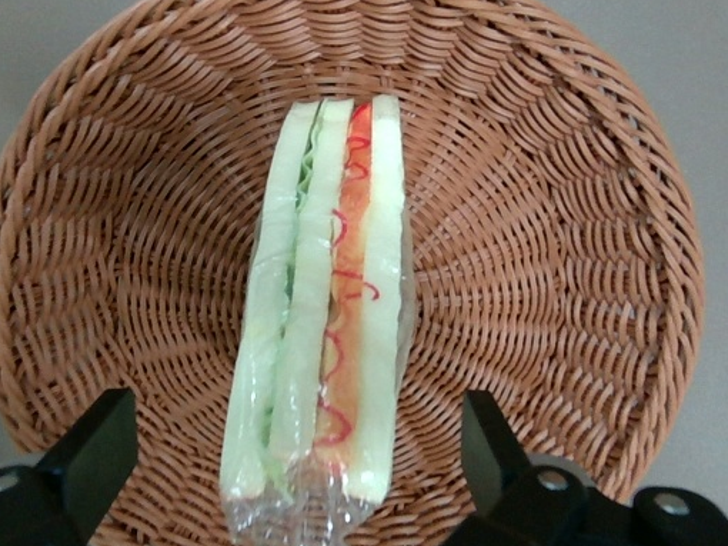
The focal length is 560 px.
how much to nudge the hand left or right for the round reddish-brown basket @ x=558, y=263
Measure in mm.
right by 114
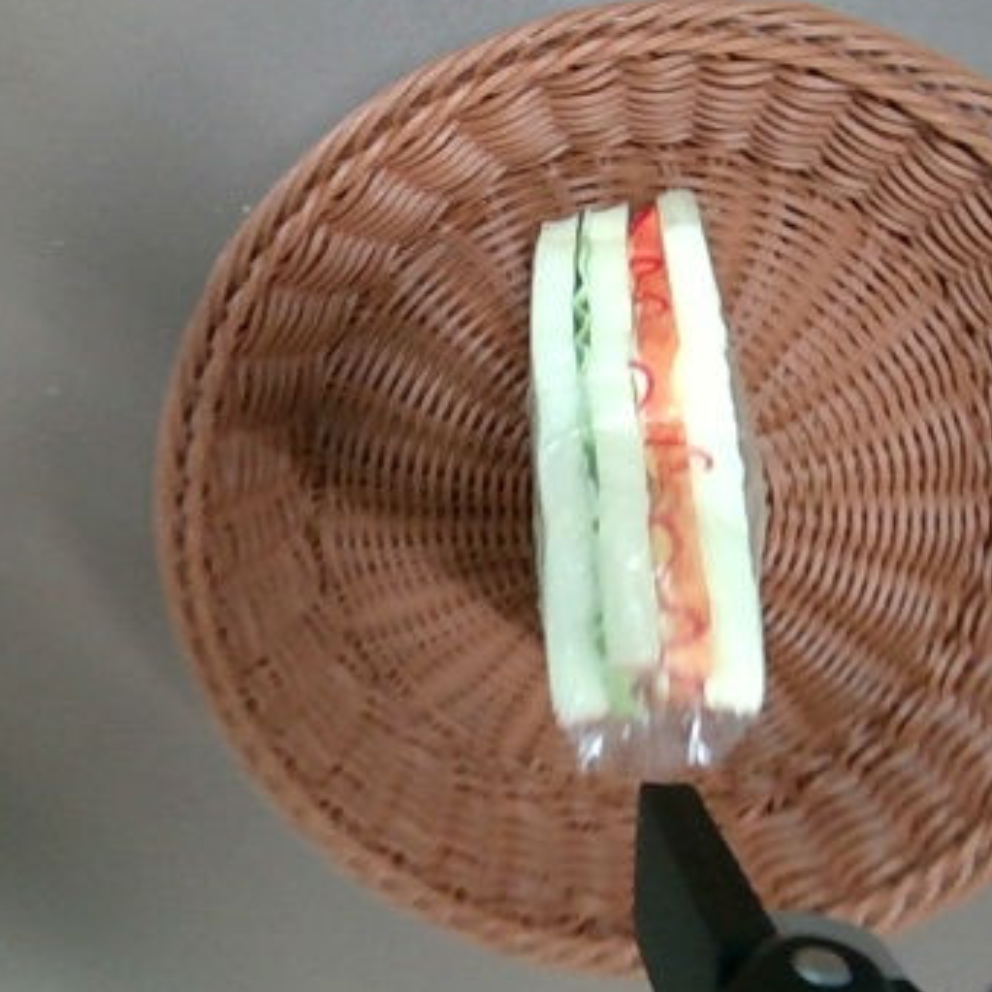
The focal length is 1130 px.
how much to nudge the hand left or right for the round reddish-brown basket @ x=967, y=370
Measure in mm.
right by 187
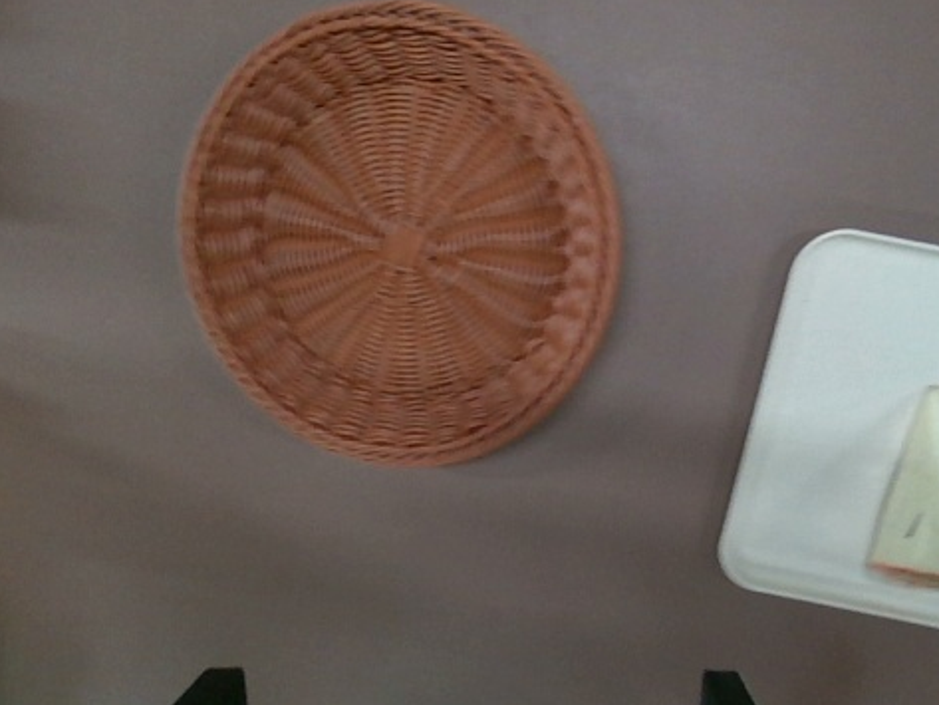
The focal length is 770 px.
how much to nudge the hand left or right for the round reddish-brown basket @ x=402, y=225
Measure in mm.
left by 80
